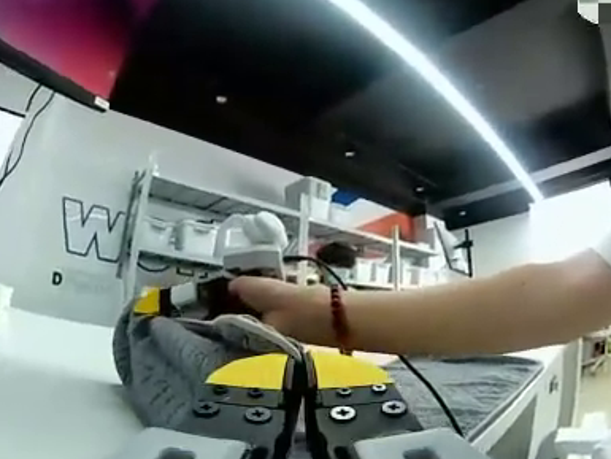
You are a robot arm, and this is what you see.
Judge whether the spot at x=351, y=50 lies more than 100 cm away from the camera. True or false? True
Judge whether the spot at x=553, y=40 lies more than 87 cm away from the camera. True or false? True
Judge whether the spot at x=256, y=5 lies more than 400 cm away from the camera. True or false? False
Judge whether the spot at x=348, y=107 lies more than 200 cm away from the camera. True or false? True
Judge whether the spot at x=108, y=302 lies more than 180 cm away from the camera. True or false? True
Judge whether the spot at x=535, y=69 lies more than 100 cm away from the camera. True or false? True
